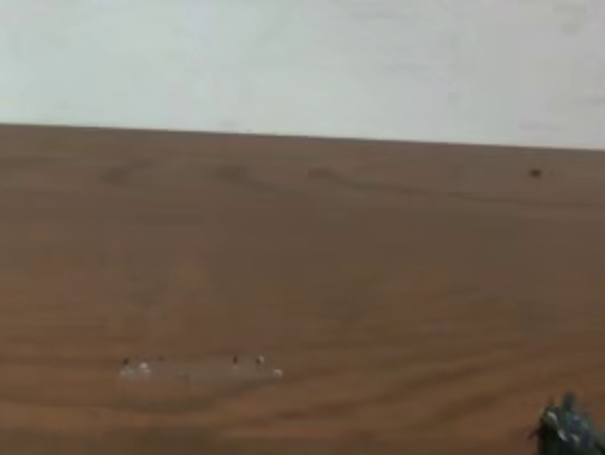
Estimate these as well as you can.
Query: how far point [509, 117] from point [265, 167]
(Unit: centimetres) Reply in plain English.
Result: As the crow flies, point [509, 117] to point [265, 167] is 22.9 cm.
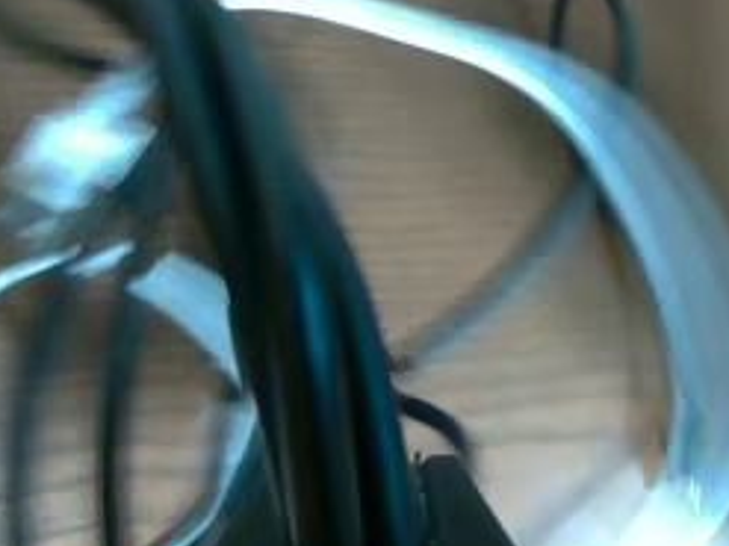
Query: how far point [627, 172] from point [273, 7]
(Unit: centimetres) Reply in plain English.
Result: As the crow flies, point [627, 172] to point [273, 7] is 16.3 cm.
